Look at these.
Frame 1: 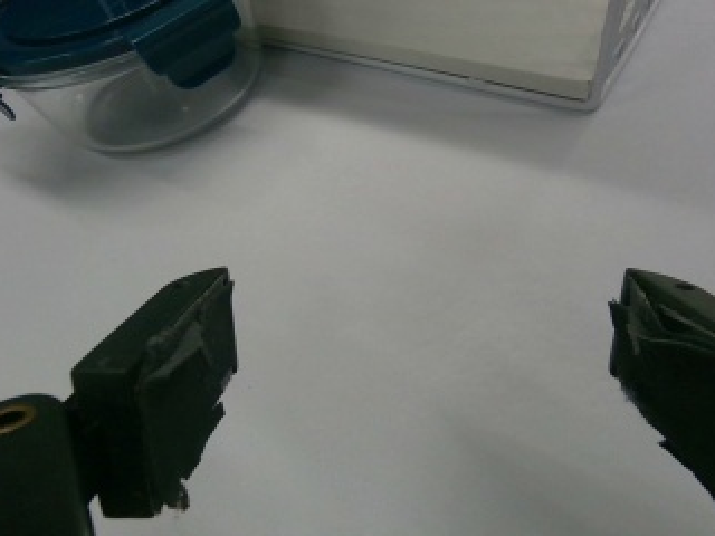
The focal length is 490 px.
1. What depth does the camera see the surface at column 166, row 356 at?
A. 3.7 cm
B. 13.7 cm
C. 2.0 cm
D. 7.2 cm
D
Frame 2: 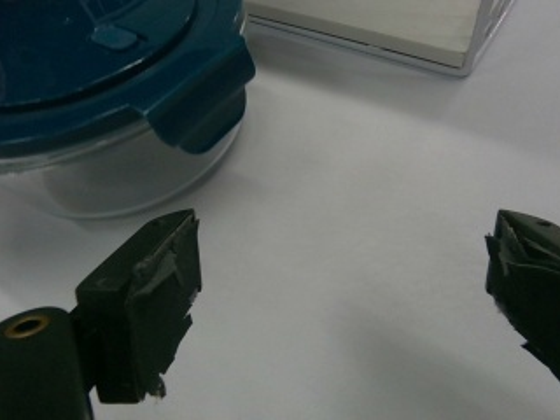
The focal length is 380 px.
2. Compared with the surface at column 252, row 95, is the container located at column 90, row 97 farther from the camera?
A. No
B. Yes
A
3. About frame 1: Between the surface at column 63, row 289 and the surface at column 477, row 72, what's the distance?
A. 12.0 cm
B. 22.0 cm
B
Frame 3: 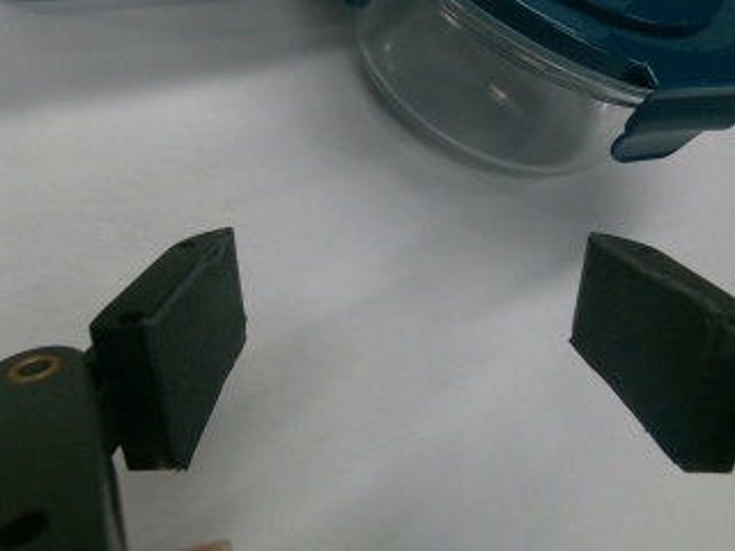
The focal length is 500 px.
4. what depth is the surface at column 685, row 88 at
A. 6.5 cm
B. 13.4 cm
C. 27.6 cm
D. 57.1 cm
B
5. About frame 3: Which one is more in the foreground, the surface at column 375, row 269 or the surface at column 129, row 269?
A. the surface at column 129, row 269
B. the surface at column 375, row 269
A
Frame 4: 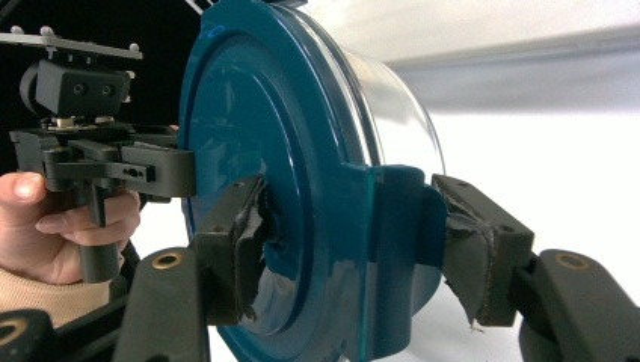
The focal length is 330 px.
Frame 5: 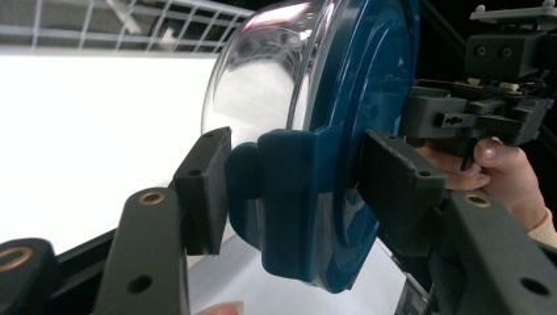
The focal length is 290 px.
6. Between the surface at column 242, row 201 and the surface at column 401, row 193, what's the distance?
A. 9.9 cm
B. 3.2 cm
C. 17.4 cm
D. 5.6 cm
D
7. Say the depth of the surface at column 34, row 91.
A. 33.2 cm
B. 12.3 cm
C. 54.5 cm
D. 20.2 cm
A
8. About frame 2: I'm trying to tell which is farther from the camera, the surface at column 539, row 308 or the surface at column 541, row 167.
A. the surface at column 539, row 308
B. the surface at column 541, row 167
B
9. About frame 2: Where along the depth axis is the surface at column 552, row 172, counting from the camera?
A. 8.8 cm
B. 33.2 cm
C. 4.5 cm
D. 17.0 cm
D
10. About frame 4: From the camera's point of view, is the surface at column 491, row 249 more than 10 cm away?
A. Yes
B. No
B
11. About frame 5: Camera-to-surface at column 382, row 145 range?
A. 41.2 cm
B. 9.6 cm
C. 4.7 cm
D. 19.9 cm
B
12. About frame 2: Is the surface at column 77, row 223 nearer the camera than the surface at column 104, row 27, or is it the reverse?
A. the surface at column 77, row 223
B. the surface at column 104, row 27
B
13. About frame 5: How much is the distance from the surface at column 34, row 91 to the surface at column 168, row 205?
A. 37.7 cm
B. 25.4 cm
A
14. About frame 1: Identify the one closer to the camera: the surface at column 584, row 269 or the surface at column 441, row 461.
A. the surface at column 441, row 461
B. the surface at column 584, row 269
A
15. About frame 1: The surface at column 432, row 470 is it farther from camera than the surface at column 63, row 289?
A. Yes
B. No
B
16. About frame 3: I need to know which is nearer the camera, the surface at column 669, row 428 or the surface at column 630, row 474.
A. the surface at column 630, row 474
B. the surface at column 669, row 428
B
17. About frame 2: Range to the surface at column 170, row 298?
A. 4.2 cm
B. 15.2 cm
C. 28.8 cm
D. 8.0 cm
D
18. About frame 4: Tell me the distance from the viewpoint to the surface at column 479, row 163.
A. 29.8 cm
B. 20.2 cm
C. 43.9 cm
B
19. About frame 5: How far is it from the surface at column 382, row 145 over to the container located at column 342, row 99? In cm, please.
2.1 cm
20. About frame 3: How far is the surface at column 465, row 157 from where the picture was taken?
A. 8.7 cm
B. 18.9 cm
B
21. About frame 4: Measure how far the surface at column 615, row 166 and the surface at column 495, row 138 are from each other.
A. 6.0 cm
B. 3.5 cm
A
